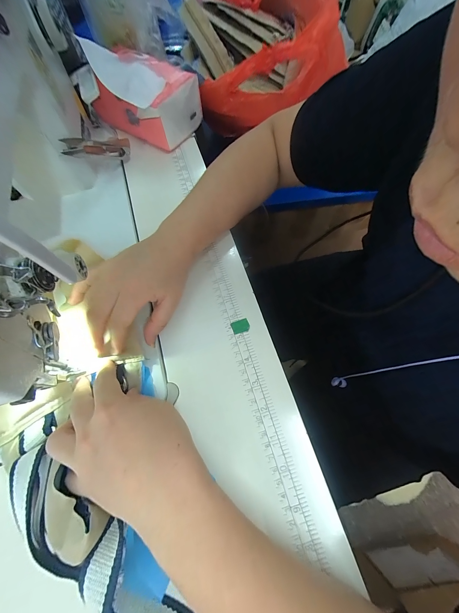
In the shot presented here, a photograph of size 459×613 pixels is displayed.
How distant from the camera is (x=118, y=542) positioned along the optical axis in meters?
0.16

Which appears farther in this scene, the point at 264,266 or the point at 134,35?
the point at 264,266

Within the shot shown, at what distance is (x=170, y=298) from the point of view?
24.0cm

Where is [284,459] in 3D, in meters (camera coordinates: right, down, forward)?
(0.050, 0.139, 0.216)

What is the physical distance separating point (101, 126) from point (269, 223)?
377mm

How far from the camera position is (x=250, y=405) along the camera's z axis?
0.766 ft

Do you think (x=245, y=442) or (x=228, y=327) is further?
(x=228, y=327)

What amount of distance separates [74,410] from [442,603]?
2.699 feet

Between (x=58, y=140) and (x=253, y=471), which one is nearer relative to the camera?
(x=253, y=471)

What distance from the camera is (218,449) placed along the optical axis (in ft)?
0.72

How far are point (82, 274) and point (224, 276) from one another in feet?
0.53

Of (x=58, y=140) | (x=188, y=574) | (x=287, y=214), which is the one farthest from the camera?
(x=287, y=214)

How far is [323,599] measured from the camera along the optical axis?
0.15 meters

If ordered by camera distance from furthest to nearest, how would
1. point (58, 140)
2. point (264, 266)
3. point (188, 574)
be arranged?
point (264, 266) > point (58, 140) > point (188, 574)

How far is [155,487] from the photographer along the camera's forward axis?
0.475 ft

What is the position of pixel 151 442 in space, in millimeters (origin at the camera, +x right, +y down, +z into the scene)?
(-52, 92, 160)

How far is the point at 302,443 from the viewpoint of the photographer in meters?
0.22

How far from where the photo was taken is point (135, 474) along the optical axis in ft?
0.49

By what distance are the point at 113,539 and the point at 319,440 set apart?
35.3cm

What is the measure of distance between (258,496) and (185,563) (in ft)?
0.30

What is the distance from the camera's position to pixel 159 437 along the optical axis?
0.535 ft

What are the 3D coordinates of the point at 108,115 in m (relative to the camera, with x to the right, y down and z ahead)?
(-0.193, -0.305, 0.379)

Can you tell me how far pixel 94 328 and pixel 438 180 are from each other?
249 mm
